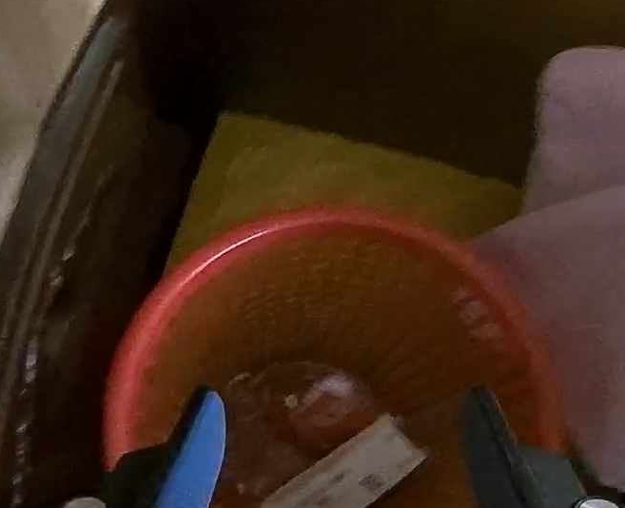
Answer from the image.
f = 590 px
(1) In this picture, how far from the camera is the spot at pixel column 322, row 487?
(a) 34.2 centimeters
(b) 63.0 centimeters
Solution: a
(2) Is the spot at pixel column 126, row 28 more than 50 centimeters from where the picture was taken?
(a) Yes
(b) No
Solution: b
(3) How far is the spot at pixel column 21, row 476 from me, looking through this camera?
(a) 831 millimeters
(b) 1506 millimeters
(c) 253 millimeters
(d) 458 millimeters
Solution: c
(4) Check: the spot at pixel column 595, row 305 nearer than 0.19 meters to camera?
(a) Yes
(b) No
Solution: b
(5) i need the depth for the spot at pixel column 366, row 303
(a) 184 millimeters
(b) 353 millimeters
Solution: b
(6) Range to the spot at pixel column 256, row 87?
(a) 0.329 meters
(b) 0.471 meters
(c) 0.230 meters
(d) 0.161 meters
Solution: b
